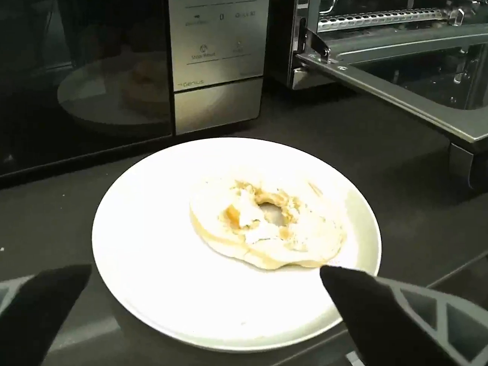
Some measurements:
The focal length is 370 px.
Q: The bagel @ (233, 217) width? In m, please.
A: 0.102 m.
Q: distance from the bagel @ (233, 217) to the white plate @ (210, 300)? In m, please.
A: 0.053 m.
